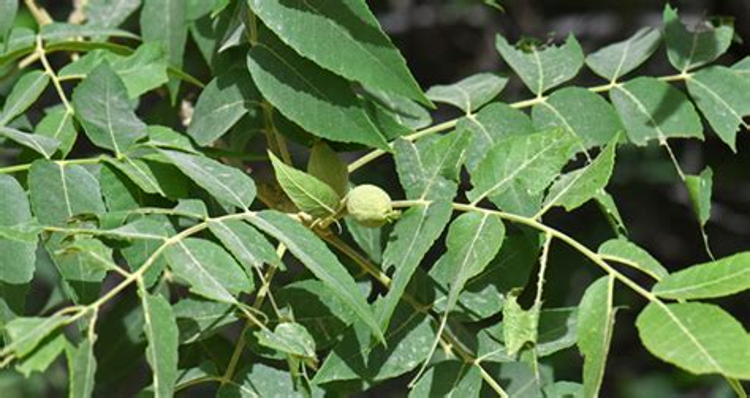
Range to the shaded leaf at pixel 106,111? The photo places the shaded leaf at pixel 106,111 at a depth of 831 millimeters.
i need the depth for the green walnut fruit The z-distance from the camera to the green walnut fruit is 773 millimeters.
At what distance from the camera does the green leaflet at pixel 423,217 appear? From the lens, the green leaflet at pixel 423,217 is about 774 millimeters away.
How far off is point 670,105 from whoever took this picture? Relative to the camera, point 670,105 sits at a depth of 882 millimeters.
Where along the depth axis is point 736,76, counting from the camera? The distance from the camera to point 736,76 comes out to 891 millimeters.
For the log: distance between the green walnut fruit at pixel 371,206 and the green leaflet at pixel 423,217? The green walnut fruit at pixel 371,206 and the green leaflet at pixel 423,217 are 21 millimeters apart.
